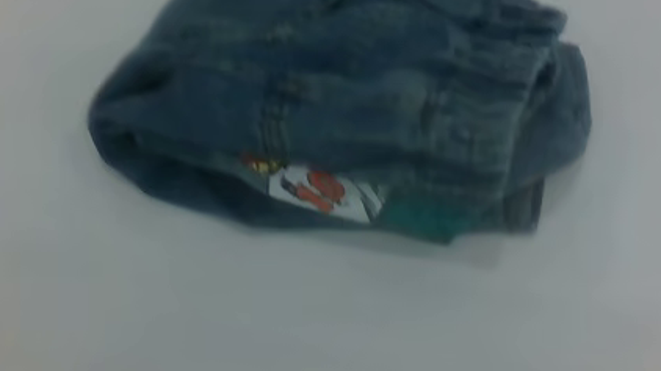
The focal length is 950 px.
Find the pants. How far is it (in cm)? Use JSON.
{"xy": [337, 80], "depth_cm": 48.7}
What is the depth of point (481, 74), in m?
0.48
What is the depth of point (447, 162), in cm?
45.4
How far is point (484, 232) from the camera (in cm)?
53.1
